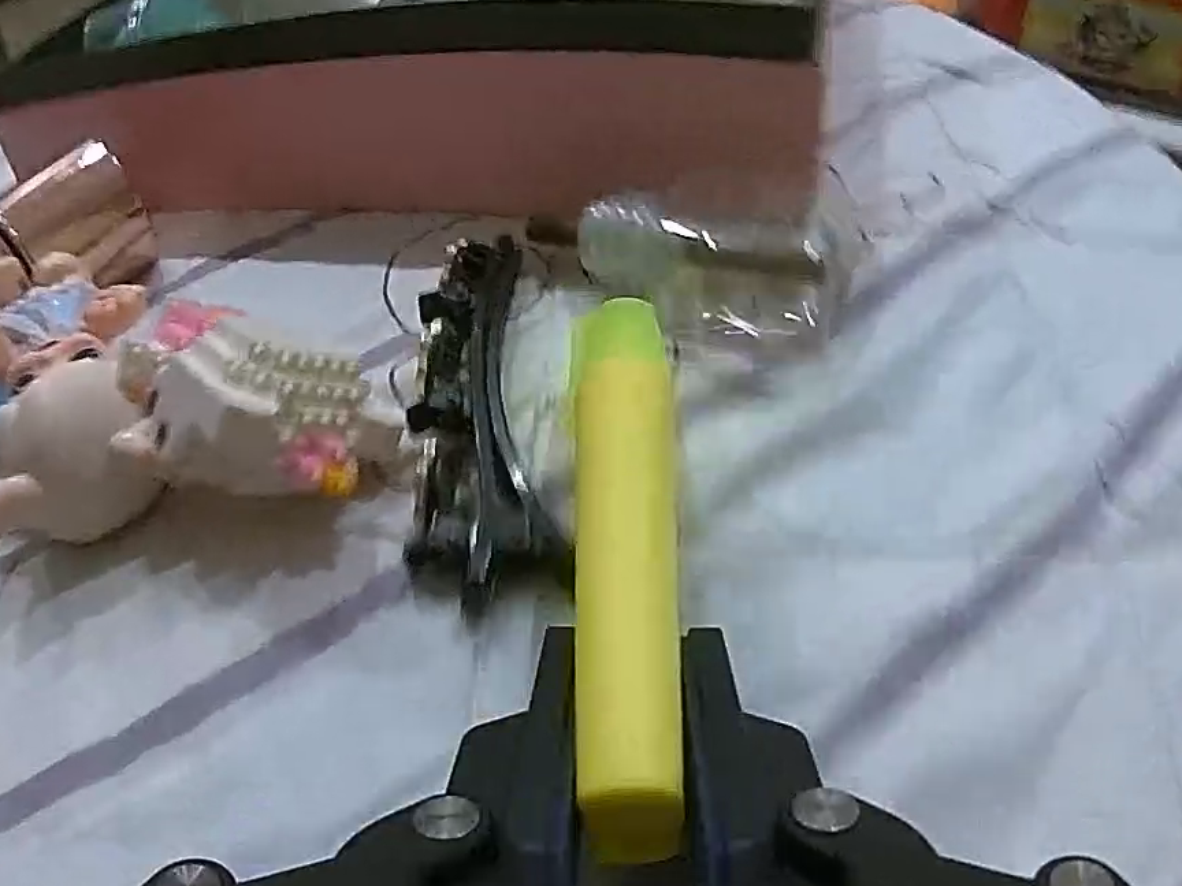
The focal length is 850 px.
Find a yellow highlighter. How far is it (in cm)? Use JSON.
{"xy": [624, 380], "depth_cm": 12.8}
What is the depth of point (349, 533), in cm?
14.6
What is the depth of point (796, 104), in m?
0.172
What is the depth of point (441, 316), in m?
0.161
